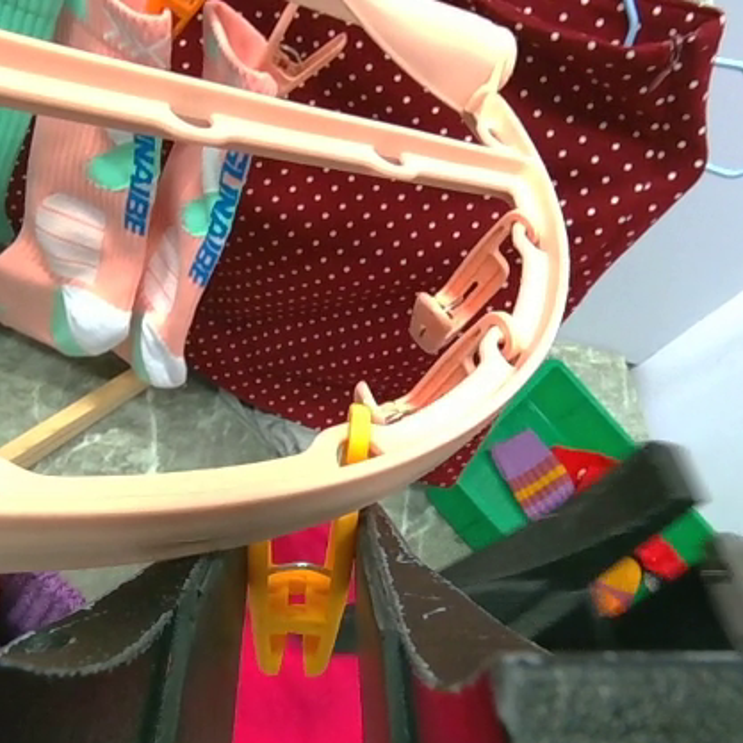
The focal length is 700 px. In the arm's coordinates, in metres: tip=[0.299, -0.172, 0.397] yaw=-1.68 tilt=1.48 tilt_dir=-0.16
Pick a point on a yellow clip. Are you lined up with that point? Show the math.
Yellow clip: at (298, 624)
Spot straight below the gripper: (304, 514)
Error right in the image ≈ 0.003 m
Error up in the image ≈ -0.022 m
Image right, in the arm's axes = (cos(yaw), sin(yaw)) = (cos(-1.68), sin(-1.68)) = (-0.109, -0.994)
Image up, in the arm's axes = (-sin(yaw), cos(yaw)) = (0.994, -0.109)
Move = error right * image right + error up * image up = 0.003 * (-0.109, -0.994) + (-0.022) * (0.994, -0.109) = (-0.022, -0.001) m
Goal = tip + move = (0.299, -0.172) + (-0.022, -0.001) = (0.277, -0.173) m
Length of the move = sqrt((-0.022)^2 + (-0.001)^2) = 0.022 m
Lined up (within 0.02 m)? 0.022 >= 0.02, so no
